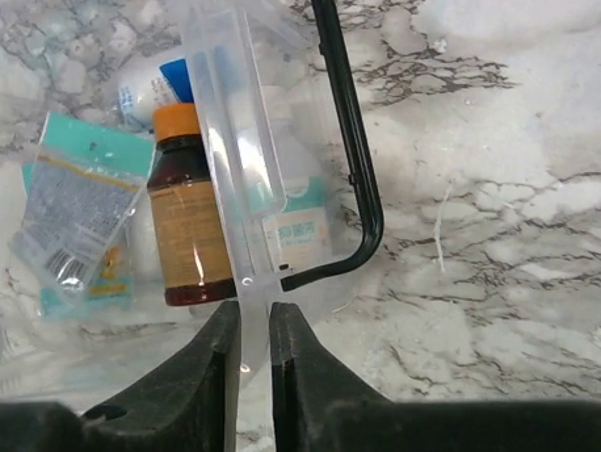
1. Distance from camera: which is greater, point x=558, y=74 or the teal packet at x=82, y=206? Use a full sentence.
Of point x=558, y=74 and the teal packet at x=82, y=206, the more distant from the viewpoint is the teal packet at x=82, y=206.
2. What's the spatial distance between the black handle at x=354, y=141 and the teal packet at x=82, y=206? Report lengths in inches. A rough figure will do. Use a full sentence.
The direct distance between the black handle at x=354, y=141 and the teal packet at x=82, y=206 works out to 7 inches.
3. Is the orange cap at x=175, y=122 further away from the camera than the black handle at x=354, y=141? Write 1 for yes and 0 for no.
1
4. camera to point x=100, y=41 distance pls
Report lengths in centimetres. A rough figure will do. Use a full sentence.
The depth of point x=100, y=41 is 31 centimetres.
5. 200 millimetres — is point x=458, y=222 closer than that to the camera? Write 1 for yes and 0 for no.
0
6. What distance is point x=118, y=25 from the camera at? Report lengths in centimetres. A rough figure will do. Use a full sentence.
The camera sees point x=118, y=25 at a depth of 31 centimetres.
